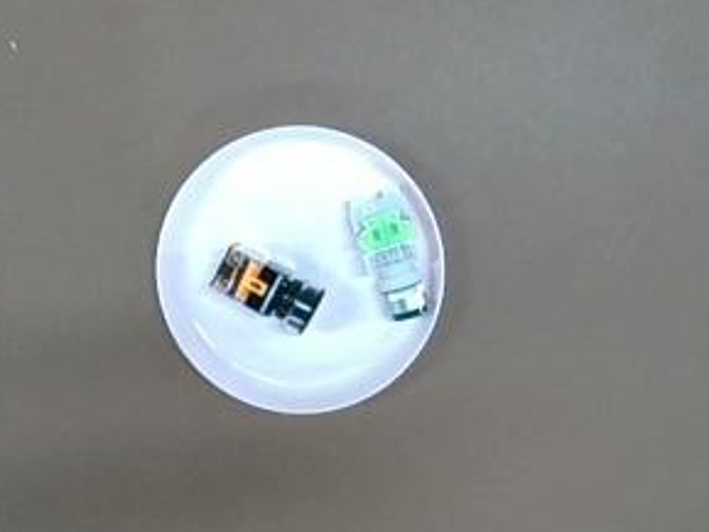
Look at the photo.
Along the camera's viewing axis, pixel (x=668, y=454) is 629 mm out.
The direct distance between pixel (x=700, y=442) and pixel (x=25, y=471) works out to 457 mm.
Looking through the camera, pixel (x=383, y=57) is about 610 mm away.
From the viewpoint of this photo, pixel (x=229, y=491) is 640 mm away.
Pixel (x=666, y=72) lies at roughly 606 mm from the camera.
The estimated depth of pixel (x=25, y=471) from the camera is 642 mm.
